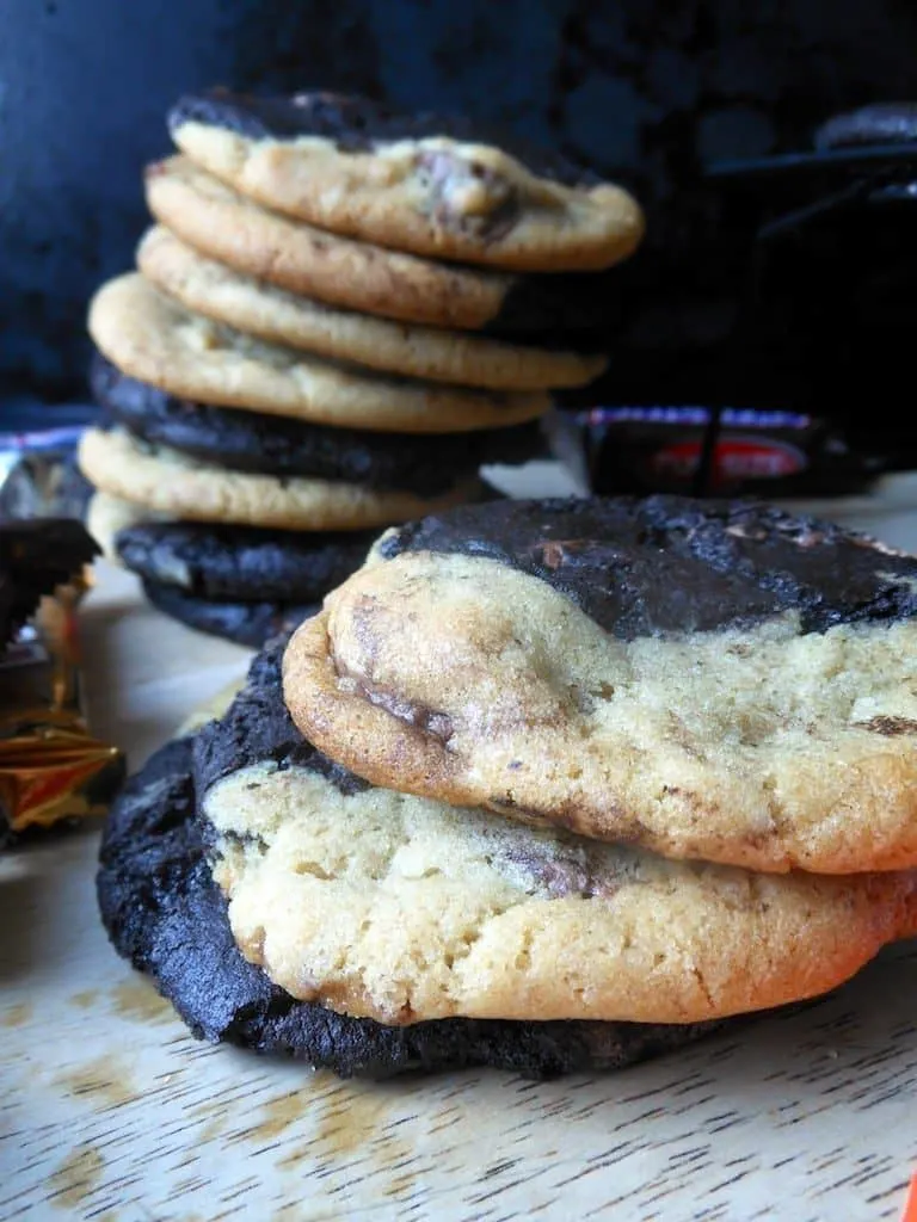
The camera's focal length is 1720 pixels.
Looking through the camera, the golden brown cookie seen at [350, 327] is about 30.0 centimetres away.
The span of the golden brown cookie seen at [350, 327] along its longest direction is 8.2 centimetres.
